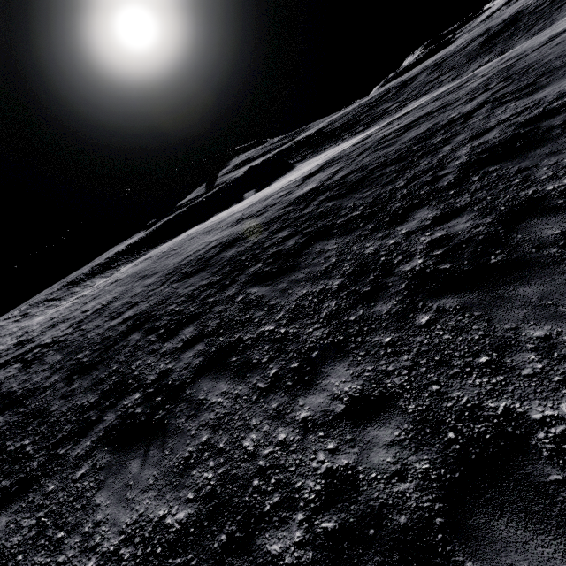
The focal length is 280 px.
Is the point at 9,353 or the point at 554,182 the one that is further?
the point at 9,353

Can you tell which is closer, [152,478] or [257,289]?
[152,478]

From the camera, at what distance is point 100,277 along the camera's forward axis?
2111 cm

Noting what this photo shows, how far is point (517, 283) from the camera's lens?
3.64 metres

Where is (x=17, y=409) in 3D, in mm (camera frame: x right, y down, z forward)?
(-7021, 3353, 7477)

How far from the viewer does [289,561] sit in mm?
2516

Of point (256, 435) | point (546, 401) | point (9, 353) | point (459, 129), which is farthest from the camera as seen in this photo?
point (9, 353)

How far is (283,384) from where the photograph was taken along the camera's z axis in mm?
4125

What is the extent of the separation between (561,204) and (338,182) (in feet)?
22.7

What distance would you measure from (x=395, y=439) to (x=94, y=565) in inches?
148

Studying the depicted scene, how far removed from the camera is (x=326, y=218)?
8.19 m

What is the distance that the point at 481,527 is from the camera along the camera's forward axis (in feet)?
7.09

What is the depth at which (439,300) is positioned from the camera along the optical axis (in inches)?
158

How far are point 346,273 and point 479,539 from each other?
405cm

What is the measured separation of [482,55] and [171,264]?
107ft

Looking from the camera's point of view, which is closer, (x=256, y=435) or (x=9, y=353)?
(x=256, y=435)

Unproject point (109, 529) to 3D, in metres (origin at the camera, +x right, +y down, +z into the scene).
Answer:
(-2.19, 3.10, 3.56)

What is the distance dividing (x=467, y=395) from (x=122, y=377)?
6577 millimetres

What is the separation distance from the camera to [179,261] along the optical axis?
40.1 feet

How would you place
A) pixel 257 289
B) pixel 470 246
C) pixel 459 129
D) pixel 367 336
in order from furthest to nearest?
pixel 459 129, pixel 257 289, pixel 470 246, pixel 367 336

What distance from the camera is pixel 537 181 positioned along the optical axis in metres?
5.00

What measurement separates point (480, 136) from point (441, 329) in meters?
6.77

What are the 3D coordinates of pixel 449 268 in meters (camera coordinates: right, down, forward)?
(2.58, -0.23, 4.38)
